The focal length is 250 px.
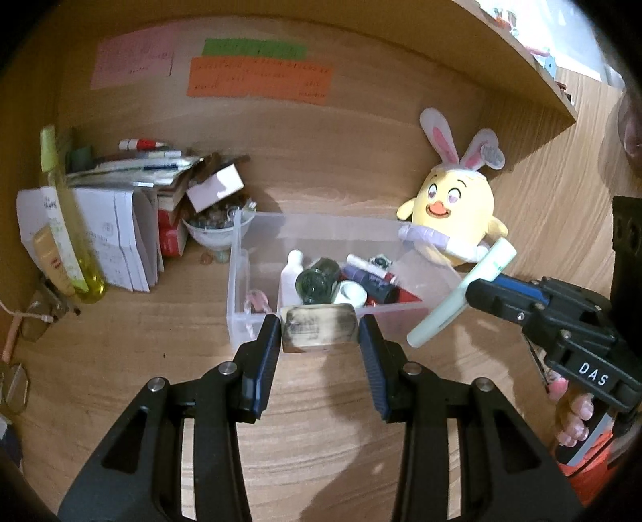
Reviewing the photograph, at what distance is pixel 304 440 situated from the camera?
0.544 ft

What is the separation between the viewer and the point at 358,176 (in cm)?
41.2

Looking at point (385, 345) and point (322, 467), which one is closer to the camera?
point (385, 345)

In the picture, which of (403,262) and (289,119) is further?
(403,262)

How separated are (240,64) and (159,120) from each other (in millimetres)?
141

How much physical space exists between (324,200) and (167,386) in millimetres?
394

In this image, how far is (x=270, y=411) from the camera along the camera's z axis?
7.17 inches

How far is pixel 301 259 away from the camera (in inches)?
12.77

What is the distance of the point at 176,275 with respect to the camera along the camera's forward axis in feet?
0.93

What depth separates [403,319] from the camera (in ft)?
0.74

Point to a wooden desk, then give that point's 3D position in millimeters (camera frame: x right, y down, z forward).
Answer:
(120, 361), at (-203, 104, 172)

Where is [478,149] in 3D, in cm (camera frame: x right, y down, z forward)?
(28.8, -20.1, 34.9)

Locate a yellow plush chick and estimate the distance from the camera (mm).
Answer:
[454, 209], 342 mm

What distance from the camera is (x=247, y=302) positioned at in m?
0.24

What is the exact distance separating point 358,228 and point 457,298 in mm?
212

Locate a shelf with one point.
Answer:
(522, 80)

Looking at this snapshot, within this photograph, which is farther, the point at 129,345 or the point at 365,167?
the point at 365,167

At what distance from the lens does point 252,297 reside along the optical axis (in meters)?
0.26

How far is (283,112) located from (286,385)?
0.35 meters

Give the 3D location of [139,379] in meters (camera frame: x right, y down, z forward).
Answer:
(-0.173, 0.115, 0.167)
